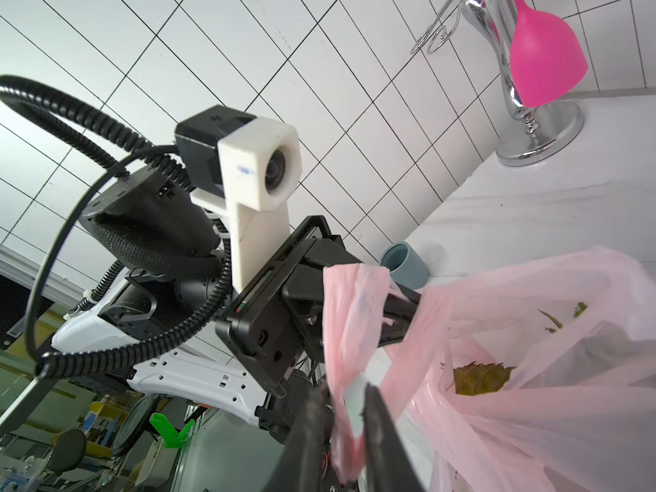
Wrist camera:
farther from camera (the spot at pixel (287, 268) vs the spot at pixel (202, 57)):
spot at pixel (202, 57)
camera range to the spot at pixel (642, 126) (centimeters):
40
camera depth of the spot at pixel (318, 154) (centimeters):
60
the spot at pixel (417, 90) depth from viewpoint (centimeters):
59
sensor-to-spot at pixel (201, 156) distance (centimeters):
12
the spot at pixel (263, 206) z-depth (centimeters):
12
